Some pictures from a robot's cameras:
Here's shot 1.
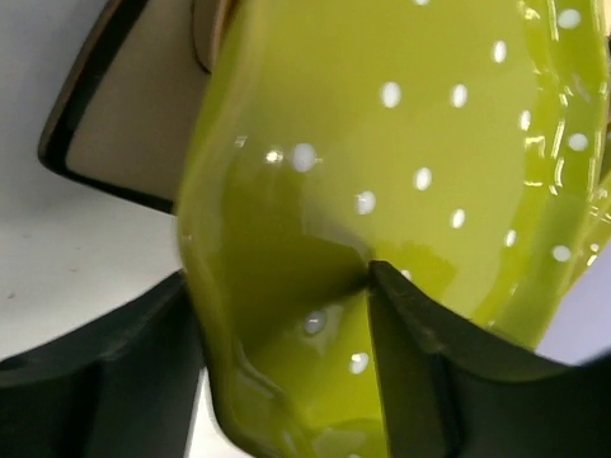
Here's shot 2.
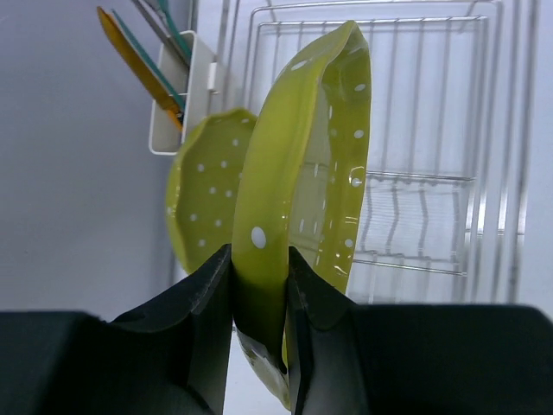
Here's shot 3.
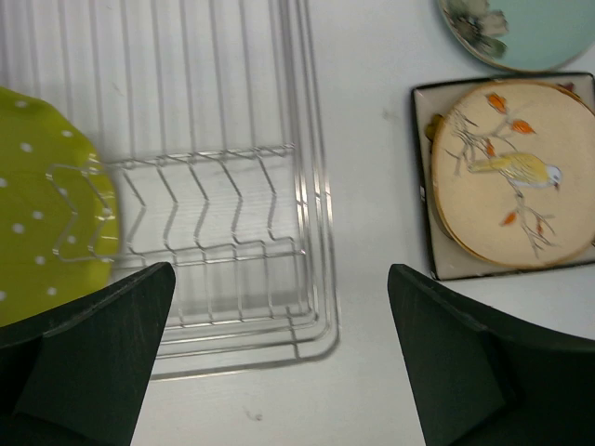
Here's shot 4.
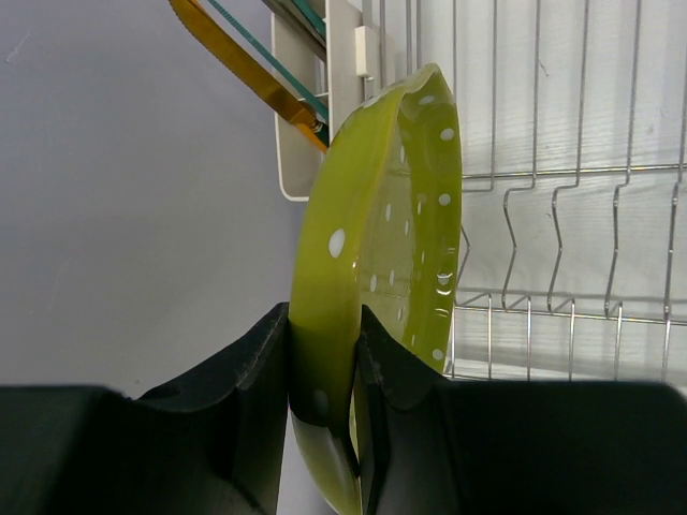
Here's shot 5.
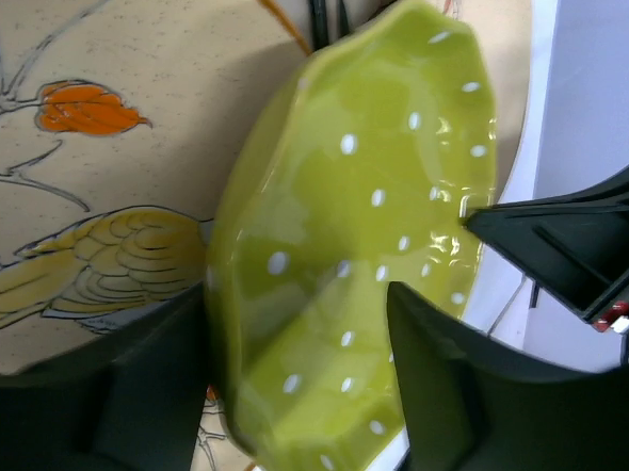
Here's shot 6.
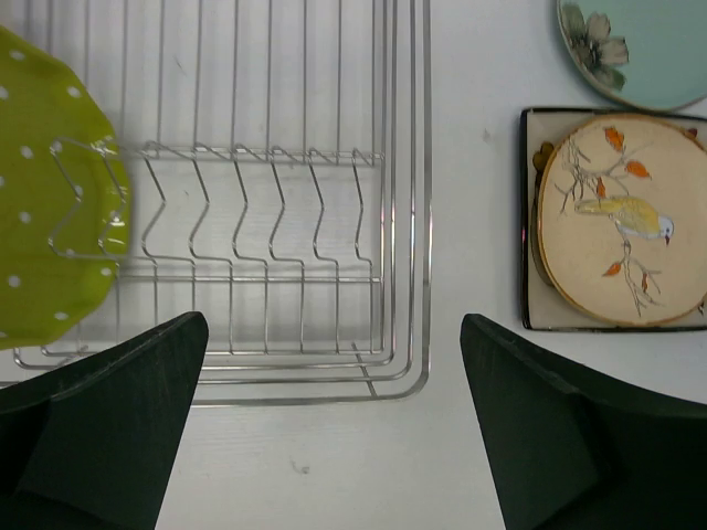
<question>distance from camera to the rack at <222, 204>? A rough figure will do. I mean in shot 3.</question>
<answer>Looks like 15 inches.</answer>
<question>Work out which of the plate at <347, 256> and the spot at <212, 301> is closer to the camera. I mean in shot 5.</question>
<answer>The spot at <212, 301>, I think.</answer>
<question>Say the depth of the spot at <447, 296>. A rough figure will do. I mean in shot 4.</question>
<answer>The camera is 10 inches from the spot at <447, 296>.</answer>
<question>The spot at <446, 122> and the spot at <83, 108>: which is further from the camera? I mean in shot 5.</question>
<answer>The spot at <446, 122>, I'd say.</answer>
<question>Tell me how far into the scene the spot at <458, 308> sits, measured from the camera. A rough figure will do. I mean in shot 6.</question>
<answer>Its depth is about 16 inches.</answer>
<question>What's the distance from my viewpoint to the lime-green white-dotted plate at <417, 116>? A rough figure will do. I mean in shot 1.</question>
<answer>Maybe 6 inches.</answer>
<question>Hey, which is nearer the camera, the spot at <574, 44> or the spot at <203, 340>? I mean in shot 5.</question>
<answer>It looks like the spot at <203, 340> is nearer.</answer>
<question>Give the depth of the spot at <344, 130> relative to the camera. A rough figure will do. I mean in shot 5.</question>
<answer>6 inches from the camera.</answer>
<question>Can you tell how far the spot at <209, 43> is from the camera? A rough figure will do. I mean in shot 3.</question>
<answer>The camera is 15 inches from the spot at <209, 43>.</answer>
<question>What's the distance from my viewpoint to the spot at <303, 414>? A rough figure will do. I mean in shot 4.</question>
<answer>Approximately 5 inches.</answer>
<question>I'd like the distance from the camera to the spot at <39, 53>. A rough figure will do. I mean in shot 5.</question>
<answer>The depth is 4 inches.</answer>
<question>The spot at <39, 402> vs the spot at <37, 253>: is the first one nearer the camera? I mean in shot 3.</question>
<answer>Yes</answer>
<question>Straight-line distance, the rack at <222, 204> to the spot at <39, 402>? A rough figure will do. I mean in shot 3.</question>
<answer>13 inches or so.</answer>
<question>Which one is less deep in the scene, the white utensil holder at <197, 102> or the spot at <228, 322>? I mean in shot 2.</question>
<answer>The spot at <228, 322>, by the look of it.</answer>
